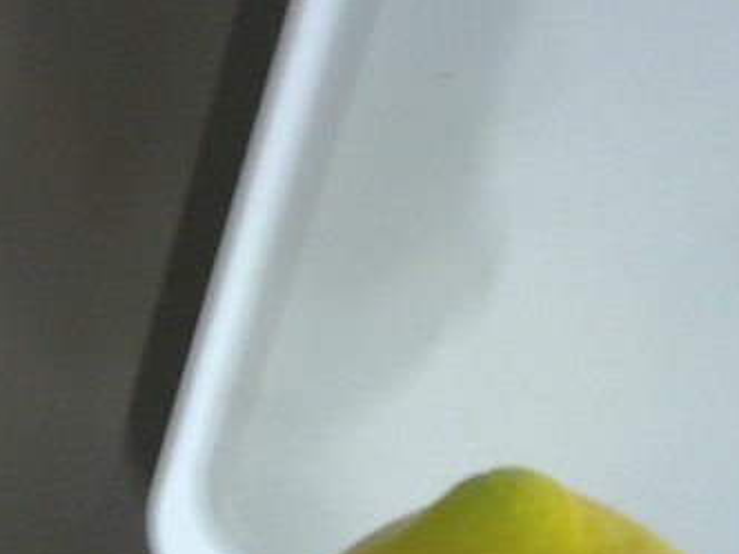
Q1. How far into the scene is pixel (230, 112), counting from the camera? Give it in cm. Reply in plain English.
A1. Roughly 17.3 centimetres from the viewpoint.

Q2. Of pixel (257, 343) and pixel (619, 521), which has the smaller depth? Reply in plain English.
A2. Pixel (619, 521), by the look of it.

Q3. Which is closer: pixel (112, 85), pixel (401, 495)? Reply in plain English.
A3. Pixel (112, 85), by the look of it.

